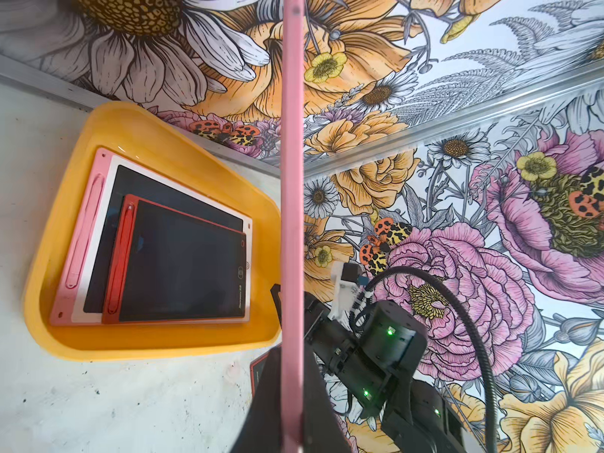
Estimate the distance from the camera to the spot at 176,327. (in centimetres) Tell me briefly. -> Around 33.6 cm.
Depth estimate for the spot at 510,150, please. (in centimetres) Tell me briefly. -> 57.2 cm from the camera.
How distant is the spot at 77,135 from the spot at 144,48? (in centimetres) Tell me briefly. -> Roughly 12.3 cm.
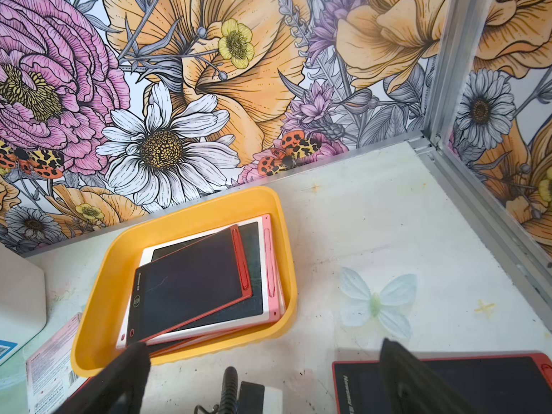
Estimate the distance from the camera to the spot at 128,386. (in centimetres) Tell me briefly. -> Around 7.6 cm.
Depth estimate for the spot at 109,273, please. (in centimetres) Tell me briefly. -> 43.3 cm from the camera.
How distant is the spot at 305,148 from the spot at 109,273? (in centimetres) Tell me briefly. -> Roughly 46.6 cm.
